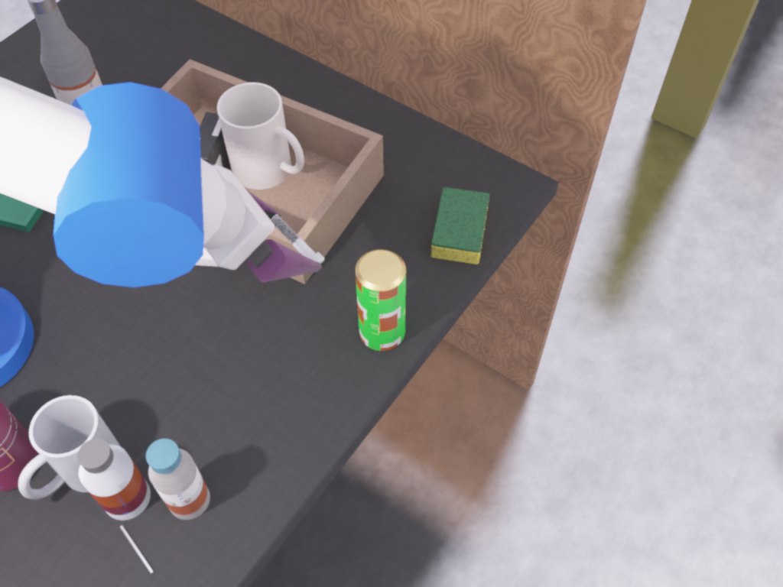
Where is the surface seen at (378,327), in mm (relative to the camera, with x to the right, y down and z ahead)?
(-15, 38, 936)

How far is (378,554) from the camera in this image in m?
1.618

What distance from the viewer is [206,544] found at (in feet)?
2.822

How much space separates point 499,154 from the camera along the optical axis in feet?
3.783

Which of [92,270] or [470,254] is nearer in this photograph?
[92,270]

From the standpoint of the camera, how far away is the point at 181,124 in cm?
65.9

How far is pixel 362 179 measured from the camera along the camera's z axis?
42.09 inches

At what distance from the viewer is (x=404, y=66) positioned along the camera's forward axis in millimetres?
1312

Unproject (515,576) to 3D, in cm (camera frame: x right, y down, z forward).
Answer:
(23.4, 53.4, 159.4)

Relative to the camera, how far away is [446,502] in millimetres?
1674

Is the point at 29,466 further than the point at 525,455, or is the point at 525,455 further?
the point at 525,455

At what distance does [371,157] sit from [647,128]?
1386 mm

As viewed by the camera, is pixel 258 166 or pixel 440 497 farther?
pixel 440 497

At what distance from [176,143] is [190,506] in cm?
38.8

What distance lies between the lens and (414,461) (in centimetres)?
172.2

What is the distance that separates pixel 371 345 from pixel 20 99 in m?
0.477

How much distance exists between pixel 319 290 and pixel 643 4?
0.513m

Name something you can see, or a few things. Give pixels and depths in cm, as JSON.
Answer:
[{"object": "sponge", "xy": [459, 225], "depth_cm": 104.6}]
